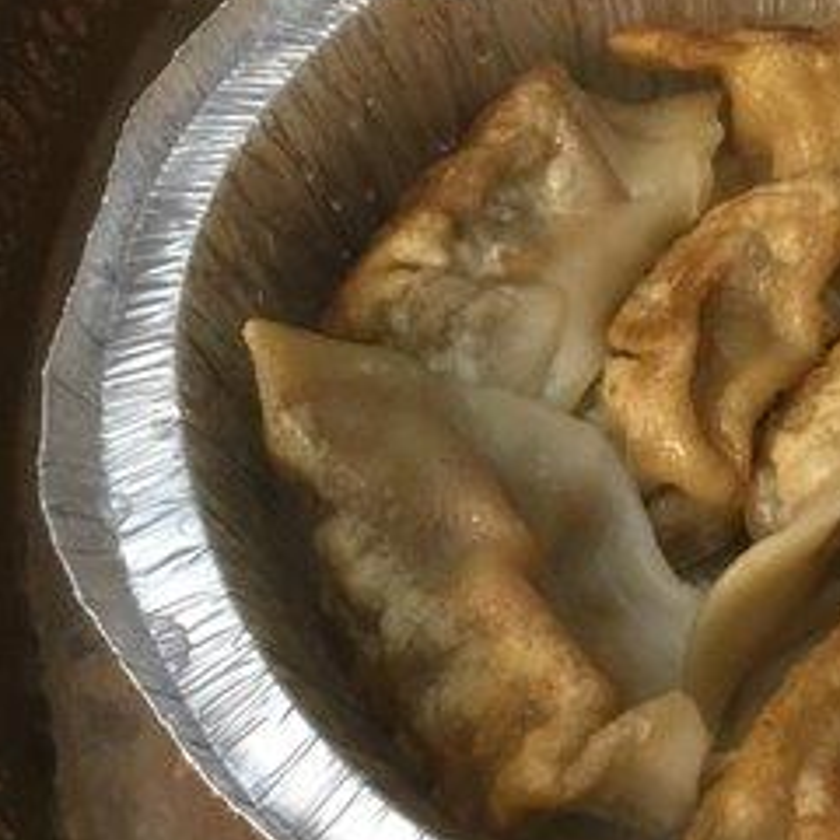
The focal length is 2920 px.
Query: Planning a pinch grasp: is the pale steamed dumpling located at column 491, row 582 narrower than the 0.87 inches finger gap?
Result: No
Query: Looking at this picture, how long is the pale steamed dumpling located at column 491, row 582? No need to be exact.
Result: 3 inches
